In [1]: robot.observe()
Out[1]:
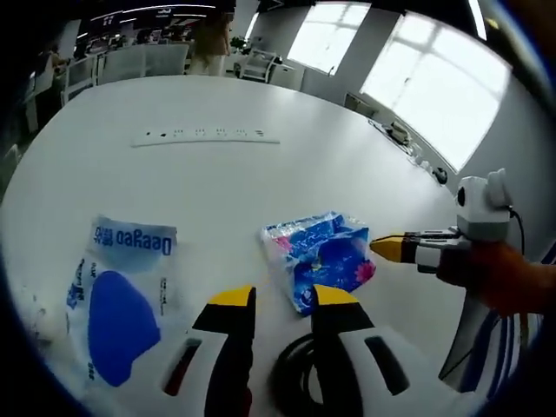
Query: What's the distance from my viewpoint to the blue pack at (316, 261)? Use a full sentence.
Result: The camera depth at the blue pack at (316, 261) is 18.6 cm.
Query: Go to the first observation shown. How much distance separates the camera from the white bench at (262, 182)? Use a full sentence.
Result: From the lens, the white bench at (262, 182) is about 25.9 cm away.
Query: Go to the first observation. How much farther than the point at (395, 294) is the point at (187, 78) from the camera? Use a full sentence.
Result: The depth of the point at (187, 78) minus the depth of the point at (395, 294) comes out to 33.7 cm.
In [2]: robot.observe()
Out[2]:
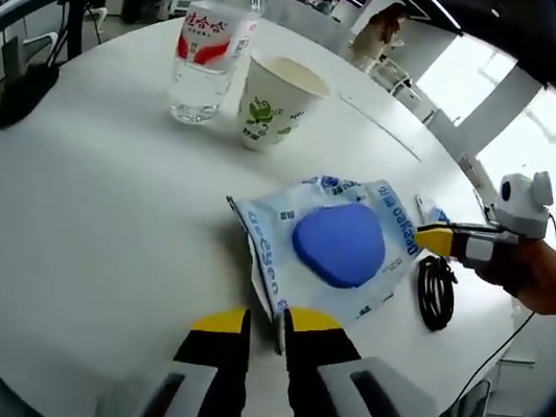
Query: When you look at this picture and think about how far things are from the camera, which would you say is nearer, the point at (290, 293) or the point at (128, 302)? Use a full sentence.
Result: Comparing the point at (290, 293) with the point at (128, 302), the nearer to the camera is the point at (128, 302).
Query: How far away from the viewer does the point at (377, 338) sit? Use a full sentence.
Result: Measured from the camera, the point at (377, 338) is 15.8 cm away.
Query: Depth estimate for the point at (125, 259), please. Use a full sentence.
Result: From where the picture was taken, the point at (125, 259) is about 10.7 cm away.
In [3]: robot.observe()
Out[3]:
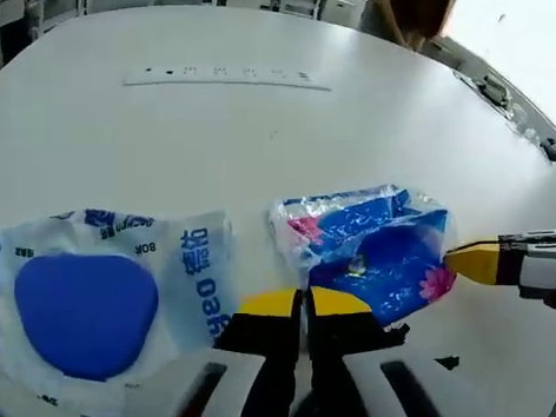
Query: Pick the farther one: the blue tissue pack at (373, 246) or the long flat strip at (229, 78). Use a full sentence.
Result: Of the pair the blue tissue pack at (373, 246) and the long flat strip at (229, 78), the one farther out is the long flat strip.
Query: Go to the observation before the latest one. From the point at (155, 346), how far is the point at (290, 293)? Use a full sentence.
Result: Measured in 3D, the distance from the point at (155, 346) to the point at (290, 293) is 9.4 cm.
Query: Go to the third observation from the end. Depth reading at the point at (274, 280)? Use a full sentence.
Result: Looking through the camera, the point at (274, 280) is about 17.1 cm away.
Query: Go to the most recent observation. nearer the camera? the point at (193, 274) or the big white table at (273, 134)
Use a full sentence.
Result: Between the big white table at (273, 134) and the point at (193, 274), the nearer to the camera turns out to be the point at (193, 274).
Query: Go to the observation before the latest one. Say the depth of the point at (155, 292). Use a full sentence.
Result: The point at (155, 292) lies at roughly 10.8 cm from the camera.
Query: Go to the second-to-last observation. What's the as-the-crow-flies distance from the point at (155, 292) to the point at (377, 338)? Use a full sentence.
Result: In the real scene, the point at (155, 292) and the point at (377, 338) are separated by 18.2 cm, point to point.
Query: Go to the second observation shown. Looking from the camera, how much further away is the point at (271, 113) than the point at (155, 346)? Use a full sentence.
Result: How much farther the point at (271, 113) is than the point at (155, 346) from the camera: 7.5 cm.
